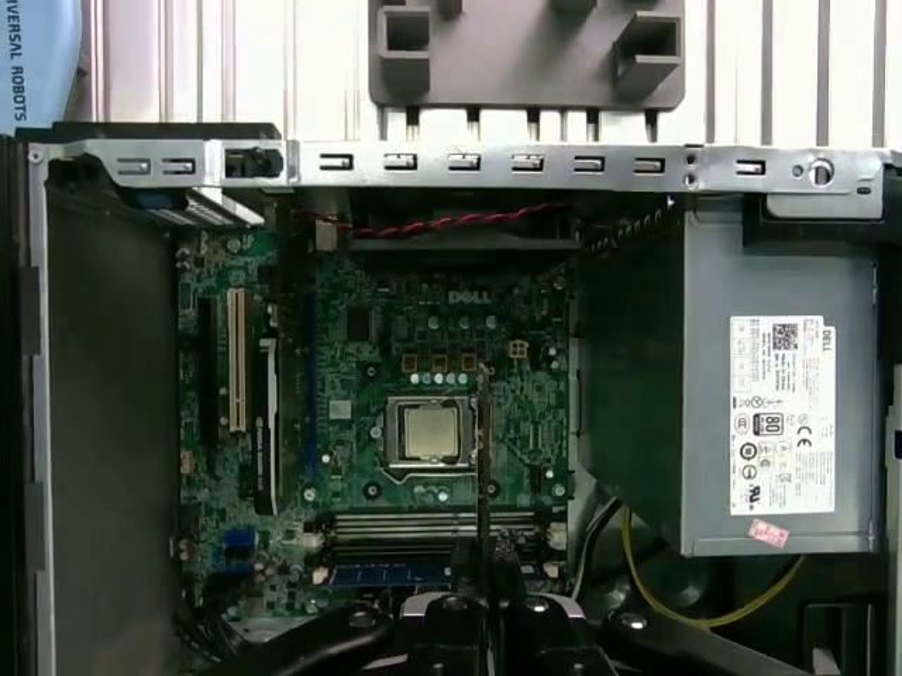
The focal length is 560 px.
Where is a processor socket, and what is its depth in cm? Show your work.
Pixel: (430, 430)
Edge pixels: (430, 396), (430, 471)
Size in the image = 471 − 396 = 75 px
Physical size ≈ 4.7 cm
Depth = focal length × physical size / size in the image = 560 × 4.7 / 75 = 35.1 cm
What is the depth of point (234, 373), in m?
0.333
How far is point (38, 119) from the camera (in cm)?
31.5
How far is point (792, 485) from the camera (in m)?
0.217
